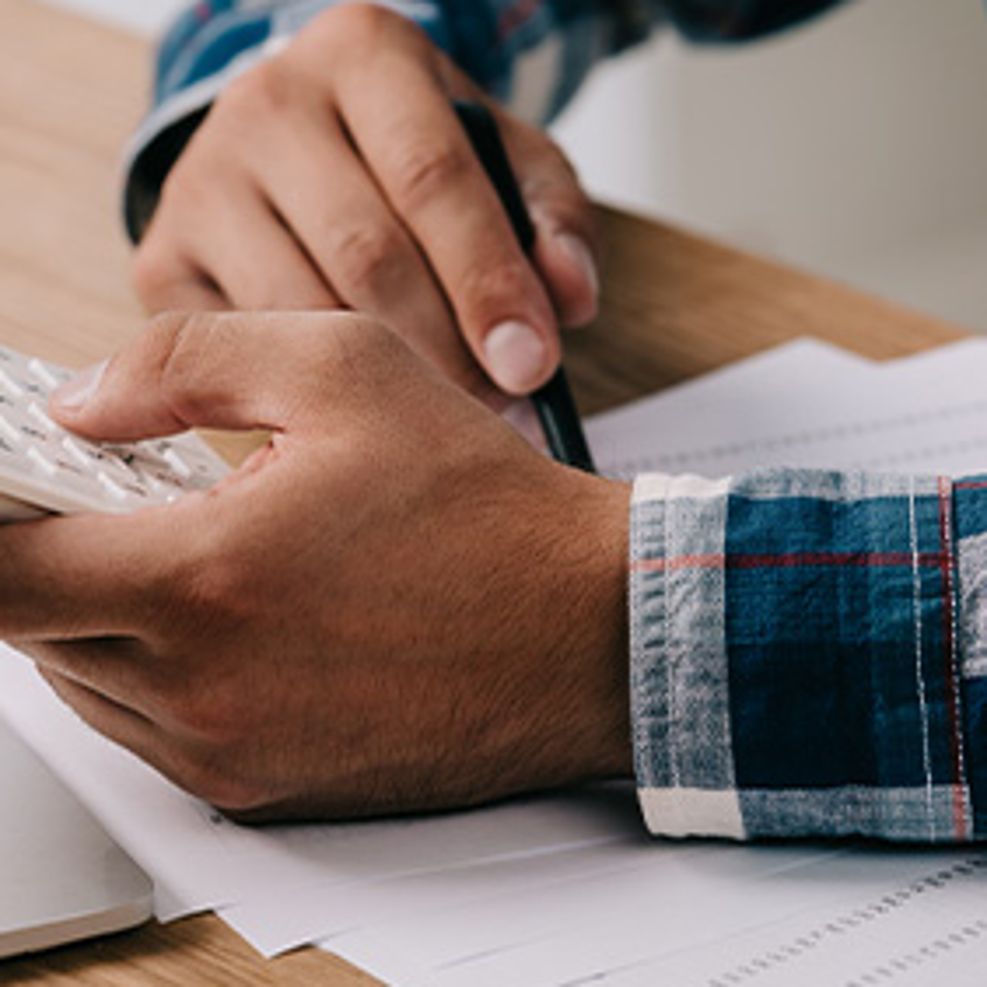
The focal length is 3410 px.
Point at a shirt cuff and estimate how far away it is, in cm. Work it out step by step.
Position in the image: (680, 659)
Endpoints: (673, 477), (691, 834)
Size in pixels = sqrt((691 - 673)**2 + (834 - 477)**2) = 357 px
Physical size ~ 7.3 cm
Depth = focal length * physical size / size in pixels = 3410 * 7.3 / 357 = 69.7 cm
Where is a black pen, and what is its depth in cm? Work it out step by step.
Position in the image: (523, 225)
Endpoints: (477, 103), (579, 467)
Size in pixels = sqrt((579 - 477)**2 + (467 - 103)**2) = 378 px
Physical size ~ 9.1 cm
Depth = focal length * physical size / size in pixels = 3410 * 9.1 / 378 = 82.1 cm
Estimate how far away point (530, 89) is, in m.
1.051
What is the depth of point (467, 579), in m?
0.693
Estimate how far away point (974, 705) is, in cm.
69.2
